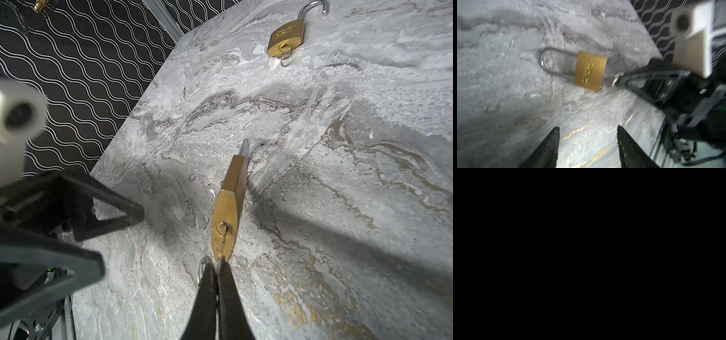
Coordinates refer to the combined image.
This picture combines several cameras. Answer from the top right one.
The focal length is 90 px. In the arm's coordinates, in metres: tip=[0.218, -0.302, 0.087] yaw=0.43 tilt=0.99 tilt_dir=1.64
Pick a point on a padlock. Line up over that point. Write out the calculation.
Padlock: pixel (590, 70)
Going straight down, the gripper lands at: (565, 129)
Gap right in the image: about 0.013 m
Gap up in the image: about 0.078 m
Image right, in the arm's axes = (cos(yaw), sin(yaw)) = (cos(0.43), sin(0.43)) = (0.909, 0.417)
Image up, in the arm's axes = (-sin(yaw), cos(yaw)) = (-0.417, 0.909)
Move = gap right * image right + gap up * image up = 0.013 * (0.909, 0.417) + 0.078 * (-0.417, 0.909) = (-0.021, 0.076) m
New position = tip + move = (0.218, -0.302) + (-0.021, 0.076) = (0.197, -0.226) m
Length of the move = sqrt((-0.021)^2 + 0.076^2) = 0.079 m
Lined up before the move (within 0.02 m)? 0.079 >= 0.02, so no
